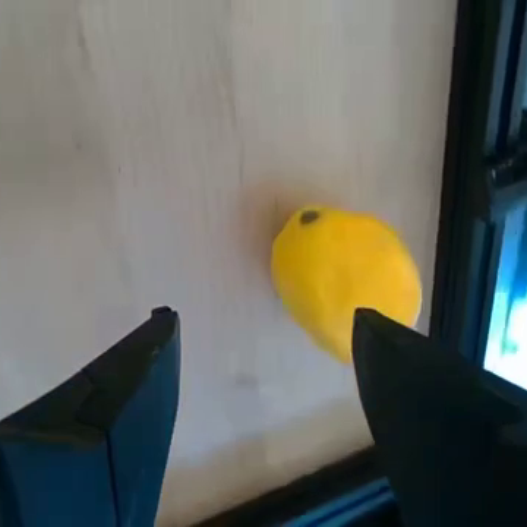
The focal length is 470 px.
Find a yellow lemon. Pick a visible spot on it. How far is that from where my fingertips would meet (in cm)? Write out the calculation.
Where the fingertips would meet: pixel (255, 341), depth ≈ 10.9 cm
Yellow lemon: pixel (344, 268), depth ≈ 16.2 cm
Forward = object depth - fingertip depth = 16.2 - 10.9 = 5.3 cm
Right of the fingertips ≈ 3.6 cm
Down from the fingertips ≈ -1.6 cm
Distance = √(forward² + right² + down²) = √(5.3² + 3.6² + (-1.6)²) = 6.6 cm
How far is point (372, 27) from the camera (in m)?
0.174
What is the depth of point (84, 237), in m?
0.160
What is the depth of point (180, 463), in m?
0.209
